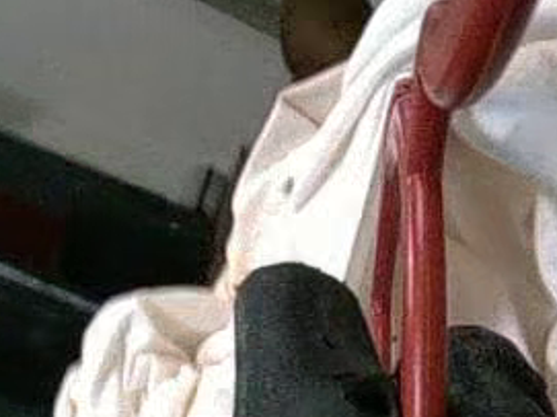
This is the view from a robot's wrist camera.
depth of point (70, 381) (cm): 48
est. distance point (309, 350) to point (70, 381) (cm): 43
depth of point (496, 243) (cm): 21
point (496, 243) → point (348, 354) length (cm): 15
